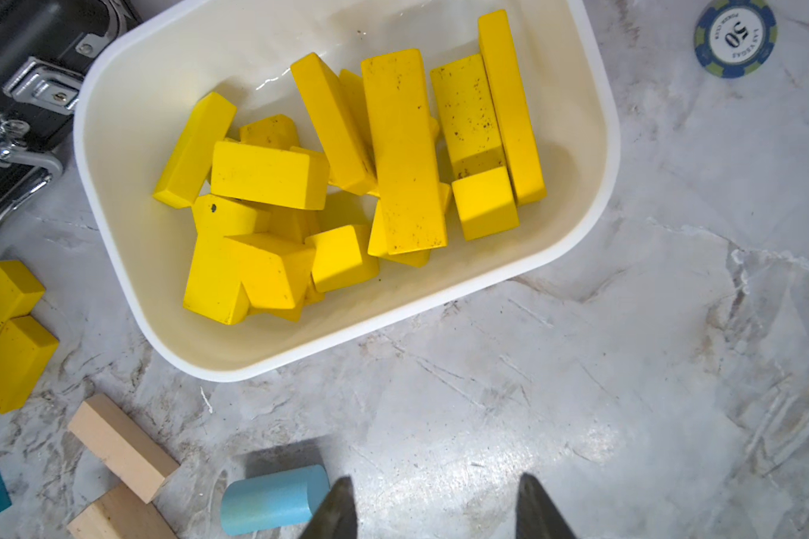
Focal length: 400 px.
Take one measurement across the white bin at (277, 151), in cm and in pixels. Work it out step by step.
Physical span ≈ 24.4 cm
Edge pixels: (97, 221), (592, 31)
Span in pixels = √((592 - 97)² + (221 - 31)²) = 530 px
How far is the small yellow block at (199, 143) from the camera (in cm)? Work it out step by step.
Physical span ≈ 6.3 cm
Edge pixels: (169, 205), (222, 97)
Span in pixels = √((222 - 169)² + (205 - 97)²) = 120 px
Depth = focal length · physical span / span in pixels = 400 · 6.3 / 120 = 21.0 cm
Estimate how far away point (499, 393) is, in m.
0.249
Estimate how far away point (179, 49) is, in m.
0.199
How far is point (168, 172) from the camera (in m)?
0.219
